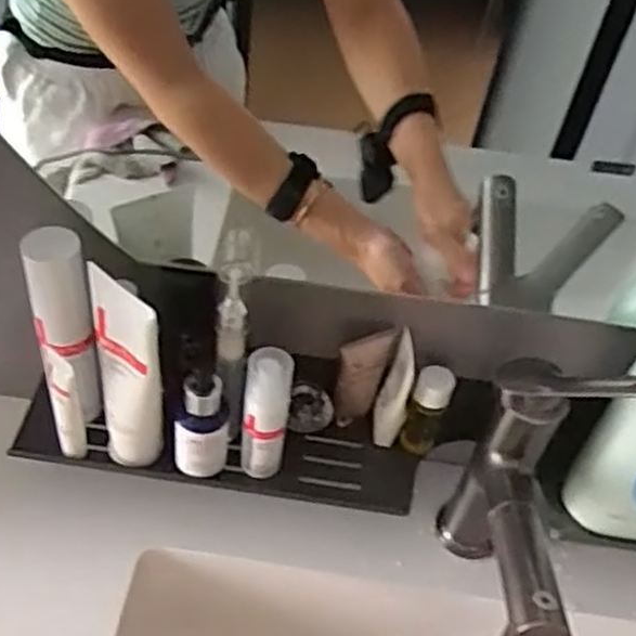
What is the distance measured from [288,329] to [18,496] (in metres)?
0.34

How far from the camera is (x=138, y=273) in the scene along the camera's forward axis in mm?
522

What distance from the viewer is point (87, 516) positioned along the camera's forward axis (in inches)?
28.48

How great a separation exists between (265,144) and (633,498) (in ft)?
1.42

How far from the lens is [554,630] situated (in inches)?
16.06

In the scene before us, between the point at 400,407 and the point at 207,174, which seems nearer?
the point at 400,407

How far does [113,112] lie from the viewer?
39.46 inches

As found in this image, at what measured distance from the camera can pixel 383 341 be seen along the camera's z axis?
56.6cm

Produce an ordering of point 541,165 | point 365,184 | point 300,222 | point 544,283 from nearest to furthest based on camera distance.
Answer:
1. point 544,283
2. point 300,222
3. point 365,184
4. point 541,165

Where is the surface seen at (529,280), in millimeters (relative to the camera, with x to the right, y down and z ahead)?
(143, -23, 566)

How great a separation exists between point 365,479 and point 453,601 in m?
0.12

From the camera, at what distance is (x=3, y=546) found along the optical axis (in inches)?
28.13

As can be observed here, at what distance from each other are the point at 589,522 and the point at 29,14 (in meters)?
0.79

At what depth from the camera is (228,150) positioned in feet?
2.44

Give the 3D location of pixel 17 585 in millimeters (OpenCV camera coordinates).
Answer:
(-289, 257, 717)

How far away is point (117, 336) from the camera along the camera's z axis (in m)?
0.50

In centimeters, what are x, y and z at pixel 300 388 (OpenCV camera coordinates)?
(-1.5, 5.5, 60.7)

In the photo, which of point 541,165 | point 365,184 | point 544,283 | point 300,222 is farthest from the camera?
point 541,165

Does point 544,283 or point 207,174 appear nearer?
point 544,283

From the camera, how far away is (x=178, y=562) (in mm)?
581

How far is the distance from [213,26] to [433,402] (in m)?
0.69

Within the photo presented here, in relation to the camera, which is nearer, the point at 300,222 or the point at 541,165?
the point at 300,222

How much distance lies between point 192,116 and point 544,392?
0.41 meters
